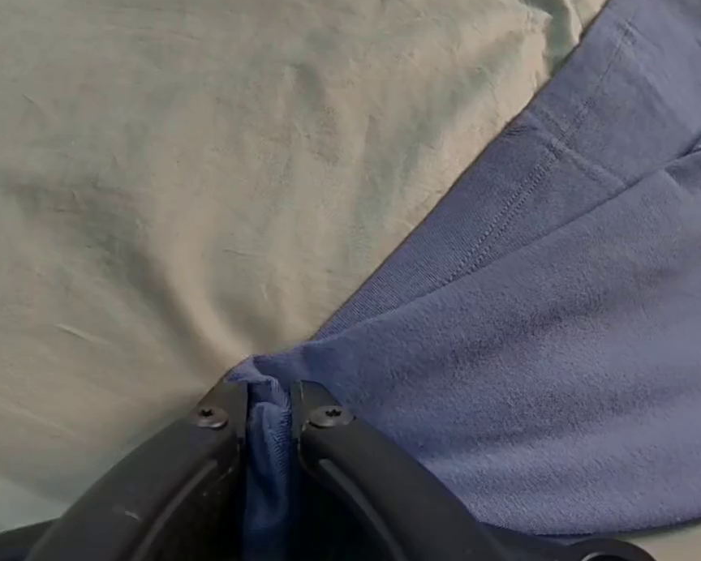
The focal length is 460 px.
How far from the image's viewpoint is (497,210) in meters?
0.14

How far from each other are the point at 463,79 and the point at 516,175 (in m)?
0.05

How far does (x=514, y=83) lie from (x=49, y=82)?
0.593 feet

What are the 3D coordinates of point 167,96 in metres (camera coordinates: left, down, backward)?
(0.060, -0.060, -0.135)

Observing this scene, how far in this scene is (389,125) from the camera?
0.479ft

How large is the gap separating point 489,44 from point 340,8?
66mm

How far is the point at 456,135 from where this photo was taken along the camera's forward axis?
0.15 meters

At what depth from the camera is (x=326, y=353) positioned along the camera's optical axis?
11.1 cm

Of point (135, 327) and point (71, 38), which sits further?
point (71, 38)

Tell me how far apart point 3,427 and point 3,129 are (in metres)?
0.10

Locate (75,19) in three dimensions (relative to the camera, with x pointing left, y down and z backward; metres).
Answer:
(0.114, -0.107, -0.147)

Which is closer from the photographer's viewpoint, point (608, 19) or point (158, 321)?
point (158, 321)

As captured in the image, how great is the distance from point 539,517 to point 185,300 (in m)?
0.10

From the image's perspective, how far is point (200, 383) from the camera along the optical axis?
106mm

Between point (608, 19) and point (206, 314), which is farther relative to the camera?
point (608, 19)

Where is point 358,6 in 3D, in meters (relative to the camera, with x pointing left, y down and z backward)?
(-0.007, -0.114, -0.172)

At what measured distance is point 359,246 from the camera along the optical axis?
12.9 centimetres

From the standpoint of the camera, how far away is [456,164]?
0.483 feet

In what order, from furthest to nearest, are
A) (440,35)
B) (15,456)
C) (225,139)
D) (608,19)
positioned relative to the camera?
(608,19) → (440,35) → (225,139) → (15,456)

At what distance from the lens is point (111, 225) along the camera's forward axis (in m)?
0.11

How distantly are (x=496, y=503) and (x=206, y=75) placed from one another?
155 millimetres

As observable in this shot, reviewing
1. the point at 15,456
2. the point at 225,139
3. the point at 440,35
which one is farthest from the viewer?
the point at 440,35

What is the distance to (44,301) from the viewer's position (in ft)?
0.34
